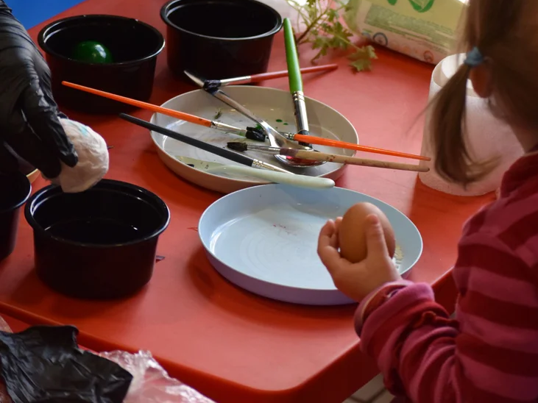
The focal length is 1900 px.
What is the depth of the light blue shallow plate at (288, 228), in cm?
176.7
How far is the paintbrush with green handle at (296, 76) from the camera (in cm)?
197.0
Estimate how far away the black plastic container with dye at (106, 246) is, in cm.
168.0
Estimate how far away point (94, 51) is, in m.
1.902
